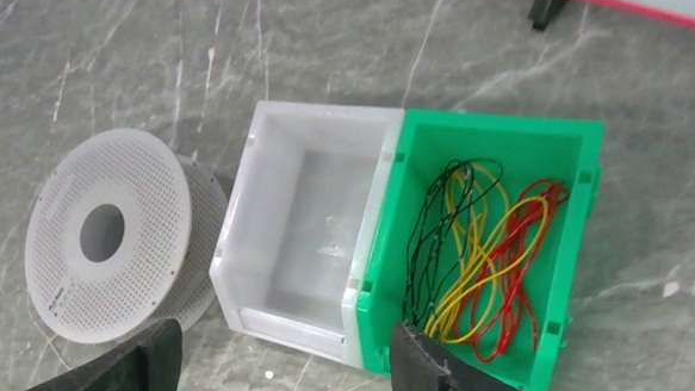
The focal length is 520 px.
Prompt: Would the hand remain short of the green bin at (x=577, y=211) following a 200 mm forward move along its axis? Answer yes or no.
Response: No

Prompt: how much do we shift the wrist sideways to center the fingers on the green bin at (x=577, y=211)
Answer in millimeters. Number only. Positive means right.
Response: +161

